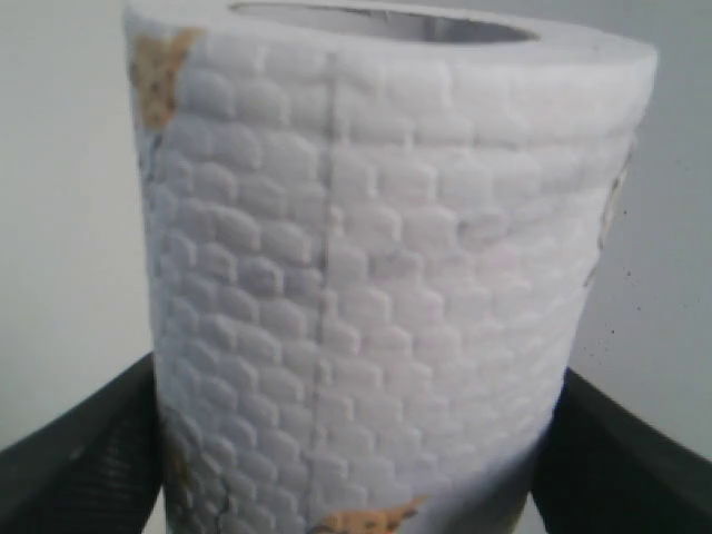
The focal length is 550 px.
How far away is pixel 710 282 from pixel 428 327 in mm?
406

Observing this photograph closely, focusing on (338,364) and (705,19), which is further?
(705,19)

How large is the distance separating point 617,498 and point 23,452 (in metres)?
0.084

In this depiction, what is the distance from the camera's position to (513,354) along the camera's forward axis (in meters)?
0.070

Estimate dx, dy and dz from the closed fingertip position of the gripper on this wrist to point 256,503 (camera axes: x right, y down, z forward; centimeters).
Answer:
(-1.4, 0.5, -4.0)

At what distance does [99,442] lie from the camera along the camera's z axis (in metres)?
0.082

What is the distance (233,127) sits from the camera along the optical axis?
0.183 ft

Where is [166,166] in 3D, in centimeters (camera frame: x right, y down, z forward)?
(-2.2, -0.9, 6.3)

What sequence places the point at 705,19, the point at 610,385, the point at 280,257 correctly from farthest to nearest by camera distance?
1. the point at 610,385
2. the point at 705,19
3. the point at 280,257

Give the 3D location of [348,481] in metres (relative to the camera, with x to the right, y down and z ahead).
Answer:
(-0.001, 0.032, 0.074)

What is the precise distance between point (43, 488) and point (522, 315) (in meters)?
0.062

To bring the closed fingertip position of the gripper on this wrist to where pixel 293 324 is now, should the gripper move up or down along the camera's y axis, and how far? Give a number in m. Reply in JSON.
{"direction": "up", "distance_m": 0.023}

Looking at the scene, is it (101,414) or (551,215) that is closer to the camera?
(551,215)

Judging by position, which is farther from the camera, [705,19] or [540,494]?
[705,19]

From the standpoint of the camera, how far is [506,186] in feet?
0.186

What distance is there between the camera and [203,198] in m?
0.061

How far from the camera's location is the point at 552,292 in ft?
0.225

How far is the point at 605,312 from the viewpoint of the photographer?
0.427 metres

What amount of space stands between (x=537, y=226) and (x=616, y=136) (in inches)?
0.52

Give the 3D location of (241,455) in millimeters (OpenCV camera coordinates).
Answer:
(-16, 29, 76)

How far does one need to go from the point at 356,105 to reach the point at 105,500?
7.3cm

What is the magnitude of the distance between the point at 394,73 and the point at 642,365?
43.8 centimetres

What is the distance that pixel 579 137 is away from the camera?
0.058m

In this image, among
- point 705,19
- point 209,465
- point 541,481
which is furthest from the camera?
point 705,19

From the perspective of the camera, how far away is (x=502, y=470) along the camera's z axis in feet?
0.273

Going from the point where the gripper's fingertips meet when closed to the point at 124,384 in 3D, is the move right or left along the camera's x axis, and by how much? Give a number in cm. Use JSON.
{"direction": "left", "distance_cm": 4.0}

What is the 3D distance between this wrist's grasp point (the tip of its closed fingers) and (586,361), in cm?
37.3
